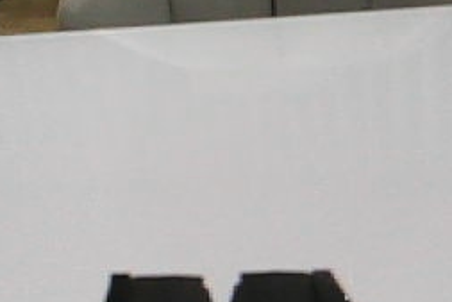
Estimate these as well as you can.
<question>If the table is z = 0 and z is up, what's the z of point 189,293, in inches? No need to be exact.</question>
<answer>8 inches.</answer>
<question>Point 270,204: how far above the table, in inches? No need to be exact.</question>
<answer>0 inches.</answer>
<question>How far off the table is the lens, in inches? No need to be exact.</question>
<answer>10 inches.</answer>
